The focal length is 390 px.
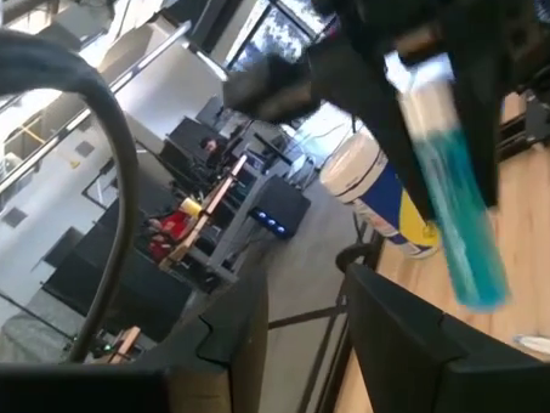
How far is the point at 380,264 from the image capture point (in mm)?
736

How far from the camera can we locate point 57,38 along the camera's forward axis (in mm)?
3361

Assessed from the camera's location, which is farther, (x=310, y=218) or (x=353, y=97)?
(x=310, y=218)

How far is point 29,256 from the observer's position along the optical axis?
12.854 ft

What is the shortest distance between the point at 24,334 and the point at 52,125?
2.03 m

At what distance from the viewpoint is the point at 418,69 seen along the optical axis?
169mm

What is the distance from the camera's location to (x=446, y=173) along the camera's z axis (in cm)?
14.7

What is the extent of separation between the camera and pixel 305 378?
223.8 centimetres

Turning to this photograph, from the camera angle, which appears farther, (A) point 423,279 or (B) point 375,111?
(A) point 423,279

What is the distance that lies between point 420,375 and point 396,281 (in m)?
0.64

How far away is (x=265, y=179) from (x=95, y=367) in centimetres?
414.6

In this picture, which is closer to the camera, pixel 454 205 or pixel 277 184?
pixel 454 205

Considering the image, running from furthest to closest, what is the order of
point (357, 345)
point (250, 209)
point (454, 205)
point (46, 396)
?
point (250, 209) > point (454, 205) > point (357, 345) > point (46, 396)

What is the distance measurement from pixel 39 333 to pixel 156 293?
3.563 feet

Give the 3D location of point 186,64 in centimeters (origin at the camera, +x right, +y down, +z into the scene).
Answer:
(-111.4, -177.9, 493.1)

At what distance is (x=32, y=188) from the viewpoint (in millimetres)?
4065

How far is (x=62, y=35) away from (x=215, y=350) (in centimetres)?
409.0

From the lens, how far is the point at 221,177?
160.26 inches

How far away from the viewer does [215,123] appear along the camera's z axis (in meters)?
4.58

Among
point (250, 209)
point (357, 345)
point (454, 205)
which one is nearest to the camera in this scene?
point (357, 345)

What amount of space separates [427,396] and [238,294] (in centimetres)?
4.1

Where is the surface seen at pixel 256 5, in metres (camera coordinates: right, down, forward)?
(-0.221, -2.447, 4.764)

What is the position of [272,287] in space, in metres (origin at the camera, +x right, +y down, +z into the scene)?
(-0.021, 0.714, 3.487)
